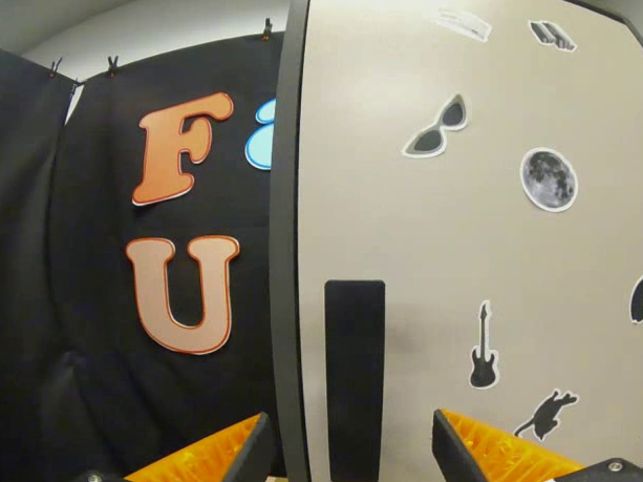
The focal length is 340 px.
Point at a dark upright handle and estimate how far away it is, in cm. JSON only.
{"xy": [355, 380], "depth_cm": 17.4}
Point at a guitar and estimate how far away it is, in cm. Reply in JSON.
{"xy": [483, 347], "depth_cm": 18.8}
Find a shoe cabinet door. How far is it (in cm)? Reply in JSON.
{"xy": [495, 272], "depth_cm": 18.5}
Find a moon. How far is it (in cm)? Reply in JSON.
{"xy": [548, 179], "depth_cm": 18.2}
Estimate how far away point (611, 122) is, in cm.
17.6
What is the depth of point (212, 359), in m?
0.751
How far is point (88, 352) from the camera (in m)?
0.748
